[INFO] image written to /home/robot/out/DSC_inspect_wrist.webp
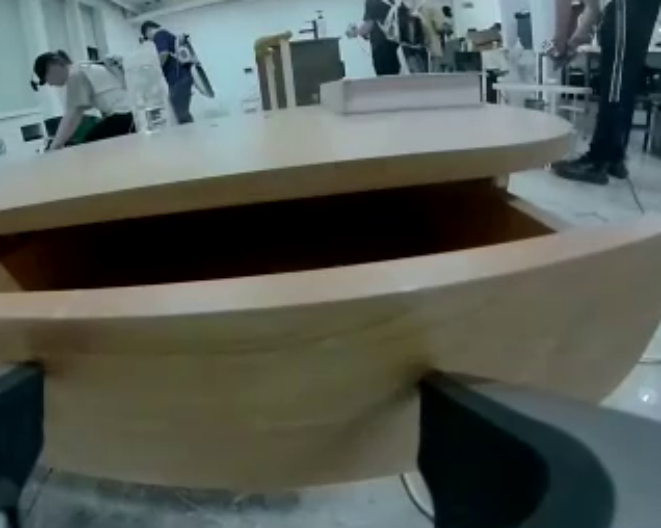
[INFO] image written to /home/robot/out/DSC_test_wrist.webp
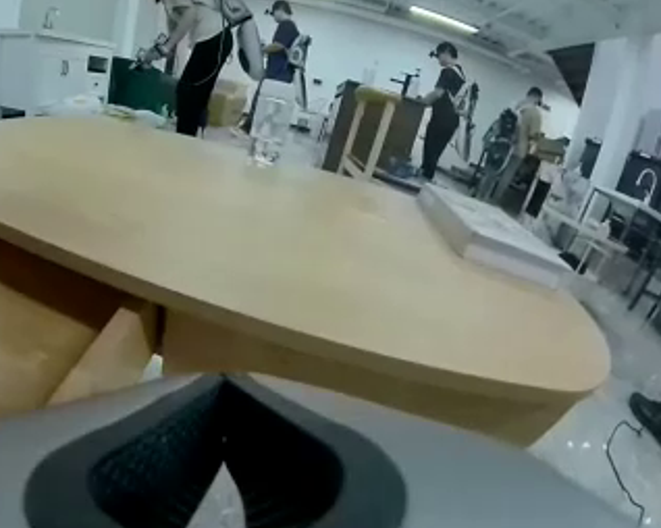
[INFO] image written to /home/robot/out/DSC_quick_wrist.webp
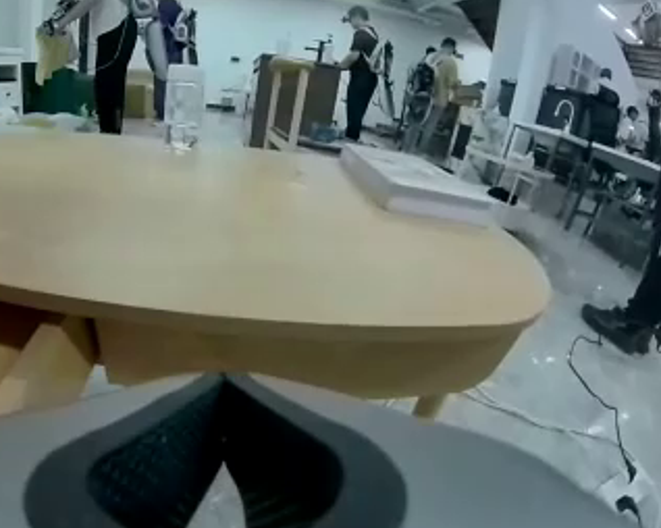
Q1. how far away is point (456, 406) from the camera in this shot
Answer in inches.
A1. About 30.3 inches

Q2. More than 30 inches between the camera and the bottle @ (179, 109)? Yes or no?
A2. No

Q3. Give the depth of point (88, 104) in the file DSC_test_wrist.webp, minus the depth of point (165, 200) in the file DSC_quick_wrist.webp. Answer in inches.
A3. 52.2 inches

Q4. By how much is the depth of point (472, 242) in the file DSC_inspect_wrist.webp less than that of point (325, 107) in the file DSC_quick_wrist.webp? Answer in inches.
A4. 56.8 inches

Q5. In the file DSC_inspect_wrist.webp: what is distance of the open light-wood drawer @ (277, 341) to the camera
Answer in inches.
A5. About 2.8 inches

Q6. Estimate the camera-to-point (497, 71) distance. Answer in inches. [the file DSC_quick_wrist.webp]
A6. About 154.7 inches

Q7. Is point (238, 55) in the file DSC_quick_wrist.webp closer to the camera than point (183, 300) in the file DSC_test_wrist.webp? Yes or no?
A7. No

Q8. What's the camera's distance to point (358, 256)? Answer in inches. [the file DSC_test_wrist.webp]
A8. About 12.2 inches

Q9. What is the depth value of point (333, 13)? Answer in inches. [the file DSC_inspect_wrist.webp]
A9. About 176.5 inches

